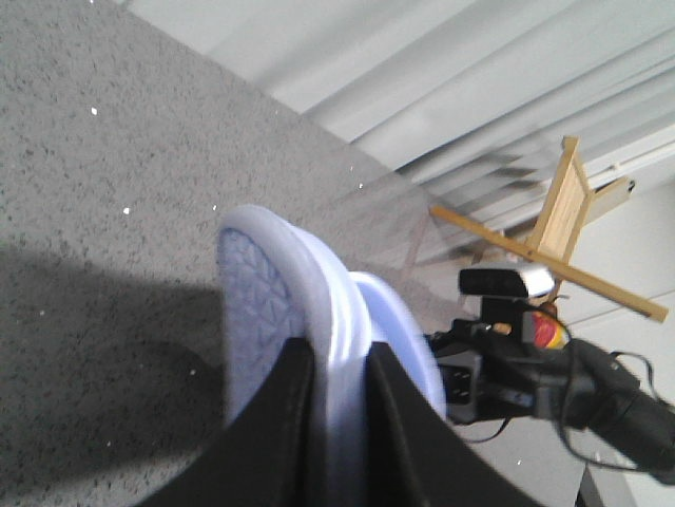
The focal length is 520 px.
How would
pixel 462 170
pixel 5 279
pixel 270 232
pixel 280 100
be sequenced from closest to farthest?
pixel 270 232 < pixel 5 279 < pixel 280 100 < pixel 462 170

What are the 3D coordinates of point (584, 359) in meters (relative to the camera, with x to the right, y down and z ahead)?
(0.205, 0.105, 0.436)

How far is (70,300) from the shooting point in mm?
263

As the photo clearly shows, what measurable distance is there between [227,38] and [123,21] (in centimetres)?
10.2

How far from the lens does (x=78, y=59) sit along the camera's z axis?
1.106 feet

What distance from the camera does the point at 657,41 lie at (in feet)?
2.58

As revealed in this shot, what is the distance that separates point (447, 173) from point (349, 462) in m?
0.96

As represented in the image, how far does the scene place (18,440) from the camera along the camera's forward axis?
21.5 cm

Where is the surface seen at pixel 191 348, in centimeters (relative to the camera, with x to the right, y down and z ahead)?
(-9.0, 7.1, 32.0)

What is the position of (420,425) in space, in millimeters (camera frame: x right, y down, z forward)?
(13, 30, 81)

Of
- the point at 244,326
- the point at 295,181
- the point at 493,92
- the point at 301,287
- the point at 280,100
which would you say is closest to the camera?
the point at 301,287

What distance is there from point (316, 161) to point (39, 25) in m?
0.33

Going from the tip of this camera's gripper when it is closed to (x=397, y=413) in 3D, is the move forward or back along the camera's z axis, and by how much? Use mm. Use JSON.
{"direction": "back", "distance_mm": 33}

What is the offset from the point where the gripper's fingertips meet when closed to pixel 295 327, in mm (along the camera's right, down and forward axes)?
(-9, -12, 1)

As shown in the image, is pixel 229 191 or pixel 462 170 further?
pixel 462 170

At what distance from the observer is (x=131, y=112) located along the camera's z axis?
1.181 ft

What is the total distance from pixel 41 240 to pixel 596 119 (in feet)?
3.36

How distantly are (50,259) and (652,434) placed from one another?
44.4 centimetres

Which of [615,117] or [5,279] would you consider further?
[615,117]

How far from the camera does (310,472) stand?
90mm

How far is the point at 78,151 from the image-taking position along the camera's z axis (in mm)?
307

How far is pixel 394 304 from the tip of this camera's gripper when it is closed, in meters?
0.07

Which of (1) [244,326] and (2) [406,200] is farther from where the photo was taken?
(2) [406,200]

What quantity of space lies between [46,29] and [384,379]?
333mm

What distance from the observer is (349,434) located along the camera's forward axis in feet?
0.31

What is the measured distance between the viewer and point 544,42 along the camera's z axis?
676 millimetres

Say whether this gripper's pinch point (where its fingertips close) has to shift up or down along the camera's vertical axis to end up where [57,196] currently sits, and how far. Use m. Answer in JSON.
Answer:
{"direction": "up", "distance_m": 0.052}
